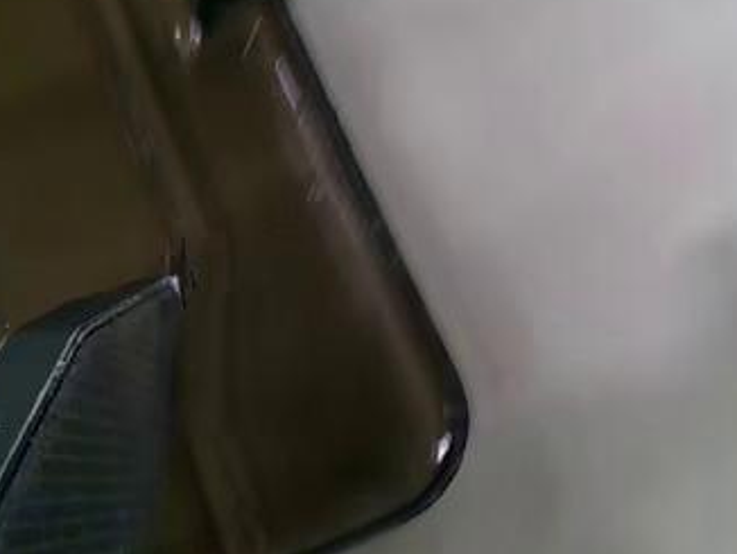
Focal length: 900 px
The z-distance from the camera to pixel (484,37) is 15 centimeters.
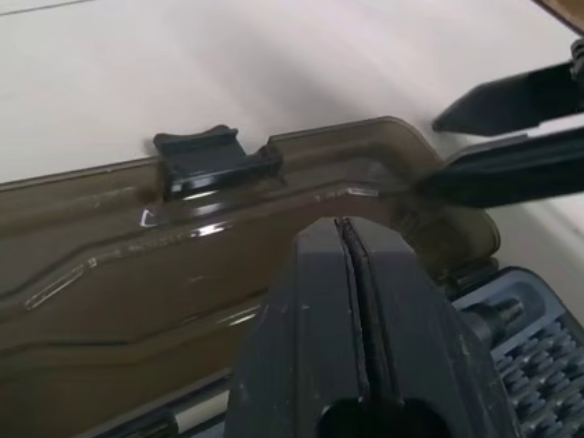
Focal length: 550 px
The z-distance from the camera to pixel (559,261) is 26 centimeters.
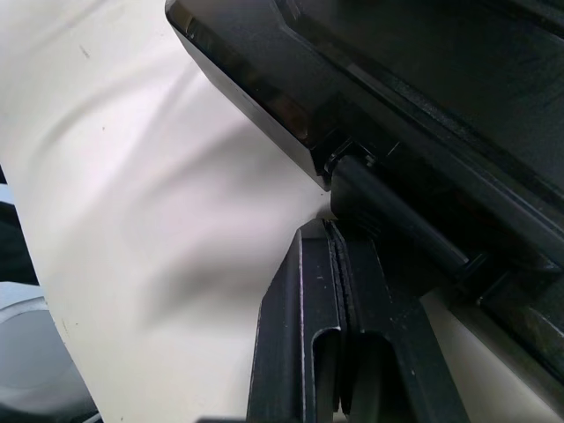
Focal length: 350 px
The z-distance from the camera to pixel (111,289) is 12 centimeters.
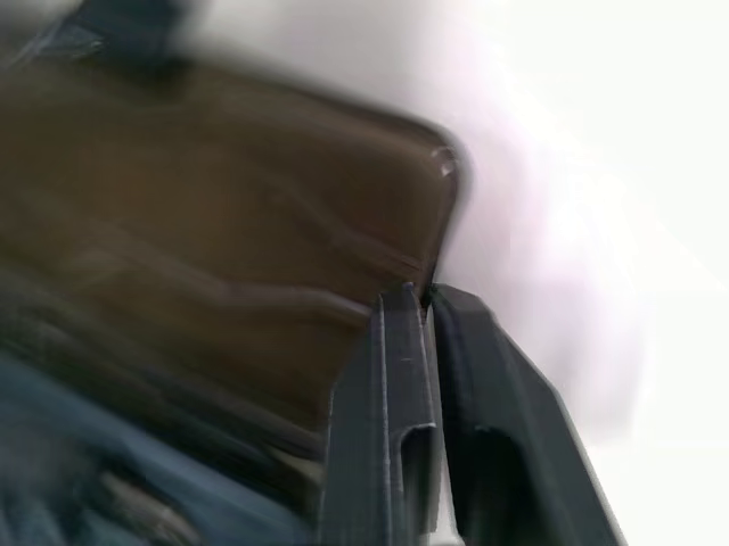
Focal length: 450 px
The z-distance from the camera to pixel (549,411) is 6 centimeters.
